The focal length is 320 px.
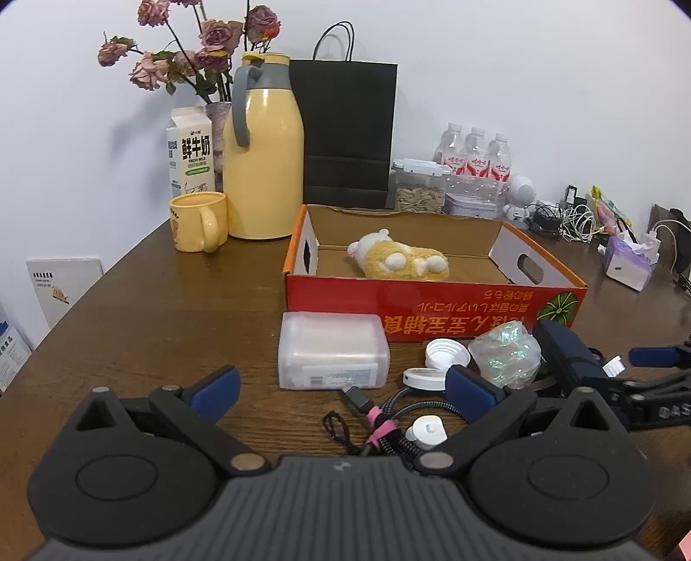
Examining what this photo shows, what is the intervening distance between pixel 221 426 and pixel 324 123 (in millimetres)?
555

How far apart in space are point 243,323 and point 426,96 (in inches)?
25.37

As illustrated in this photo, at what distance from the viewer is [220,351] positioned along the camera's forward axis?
0.28 m

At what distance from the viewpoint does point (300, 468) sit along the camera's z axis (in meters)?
0.06

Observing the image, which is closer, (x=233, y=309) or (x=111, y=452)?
(x=111, y=452)

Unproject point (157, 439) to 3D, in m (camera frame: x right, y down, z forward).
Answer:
(-0.043, 0.035, 0.060)

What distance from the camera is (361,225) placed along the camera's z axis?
0.48 meters

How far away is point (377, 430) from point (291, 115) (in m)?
0.47

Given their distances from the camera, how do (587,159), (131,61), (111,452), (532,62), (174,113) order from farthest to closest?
1. (587,159)
2. (532,62)
3. (131,61)
4. (174,113)
5. (111,452)

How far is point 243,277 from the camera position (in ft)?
1.34

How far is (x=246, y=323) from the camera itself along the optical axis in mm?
323

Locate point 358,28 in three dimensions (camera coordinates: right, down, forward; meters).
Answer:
(0.032, -0.582, 0.548)

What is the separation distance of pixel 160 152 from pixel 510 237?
0.79 meters

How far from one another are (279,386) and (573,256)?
680 mm

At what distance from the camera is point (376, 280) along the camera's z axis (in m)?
0.27

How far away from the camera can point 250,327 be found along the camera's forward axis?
0.32m

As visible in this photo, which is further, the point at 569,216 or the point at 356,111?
the point at 569,216

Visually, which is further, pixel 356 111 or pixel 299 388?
pixel 356 111

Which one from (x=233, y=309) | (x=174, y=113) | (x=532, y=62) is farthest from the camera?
(x=532, y=62)

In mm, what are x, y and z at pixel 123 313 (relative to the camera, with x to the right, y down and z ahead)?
(-261, 30, 318)

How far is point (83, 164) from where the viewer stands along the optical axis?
25.00 inches

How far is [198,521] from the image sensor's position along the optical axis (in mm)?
40

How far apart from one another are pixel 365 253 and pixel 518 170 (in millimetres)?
604
